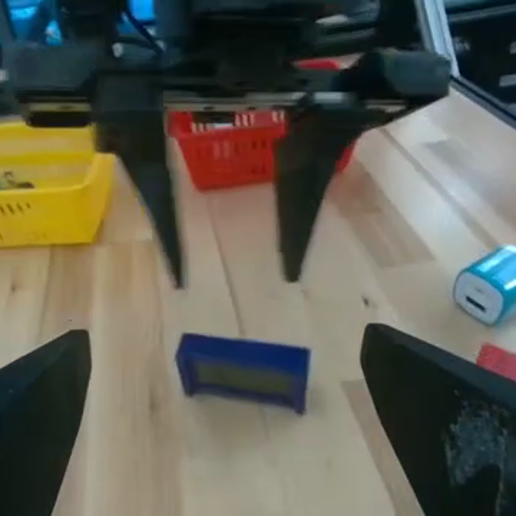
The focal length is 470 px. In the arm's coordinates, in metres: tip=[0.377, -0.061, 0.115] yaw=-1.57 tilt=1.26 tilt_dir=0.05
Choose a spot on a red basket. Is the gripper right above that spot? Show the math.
Red basket: at (225, 149)
Going straight down, the gripper lands: below the picture
Offset right in the picture ≈ 0.007 m
Offset up in the picture ≈ 0.257 m
Picture right, in the arm's axes = (cos(yaw), sin(yaw)) = (cos(-1.57), sin(-1.57)) = (0.001, -1.000)
Picture up, in the arm's axes = (-sin(yaw), cos(yaw)) = (1.000, 0.001)
Move = offset right · picture right + offset up · picture up = 0.007 · (0.001, -1.000) + 0.257 · (1.000, 0.001) = (0.257, -0.007) m
Goal = tip + move = (0.377, -0.061) + (0.257, -0.007) = (0.634, -0.068) m
Distance to move = √(0.257² + (-0.007)²) = 0.257 m
Lined up (within 0.02 m)? 0.257 ≥ 0.02, so no
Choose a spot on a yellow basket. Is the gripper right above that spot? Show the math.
Yellow basket: at (50, 214)
Going straight down, the gripper lands: below the picture
Offset right in the picture ≈ -0.121 m
Offset up in the picture ≈ 0.205 m
Picture right, in the arm's axes = (cos(yaw), sin(yaw)) = (cos(-1.57), sin(-1.57)) = (0.001, -1.000)
Picture up, in the arm's axes = (-sin(yaw), cos(yaw)) = (1.000, 0.001)
Move = offset right · picture right + offset up · picture up = -0.121 · (0.001, -1.000) + 0.205 · (1.000, 0.001) = (0.205, 0.121) m
Goal = tip + move = (0.377, -0.061) + (0.205, 0.121) = (0.582, 0.060) m
Distance to move = √(0.205² + 0.121²) = 0.238 m
Lined up (within 0.02 m)? 0.238 ≥ 0.02, so no
